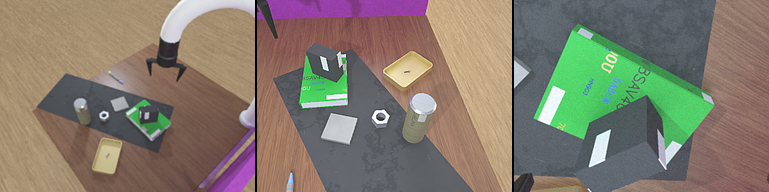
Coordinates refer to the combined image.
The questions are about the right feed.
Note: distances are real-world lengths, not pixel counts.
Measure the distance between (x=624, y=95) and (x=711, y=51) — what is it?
0.110 meters

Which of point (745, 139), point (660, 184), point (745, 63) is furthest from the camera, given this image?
point (660, 184)

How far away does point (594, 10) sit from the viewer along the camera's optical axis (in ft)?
0.930

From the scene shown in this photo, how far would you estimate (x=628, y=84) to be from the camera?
0.968ft

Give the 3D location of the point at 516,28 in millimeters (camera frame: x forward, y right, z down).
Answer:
(294, -133, -72)

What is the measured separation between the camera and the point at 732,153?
0.375 m

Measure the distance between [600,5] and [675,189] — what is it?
0.932ft

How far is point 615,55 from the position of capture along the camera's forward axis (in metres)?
0.279

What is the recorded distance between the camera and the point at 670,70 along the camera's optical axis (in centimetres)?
31.4

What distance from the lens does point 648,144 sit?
0.761 ft

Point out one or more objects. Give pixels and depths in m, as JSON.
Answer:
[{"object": "book", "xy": [615, 84], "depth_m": 0.295}, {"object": "box", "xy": [622, 147], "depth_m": 0.241}]

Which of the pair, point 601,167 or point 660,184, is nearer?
point 601,167

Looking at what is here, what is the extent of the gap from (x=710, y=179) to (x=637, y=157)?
8.09 inches

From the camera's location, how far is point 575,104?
1.014 ft

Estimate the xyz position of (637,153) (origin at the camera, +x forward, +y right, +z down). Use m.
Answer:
(0.237, -0.003, 0.050)

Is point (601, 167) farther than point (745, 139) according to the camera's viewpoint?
No

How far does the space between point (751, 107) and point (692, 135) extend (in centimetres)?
8.3

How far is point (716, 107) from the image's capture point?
338 millimetres
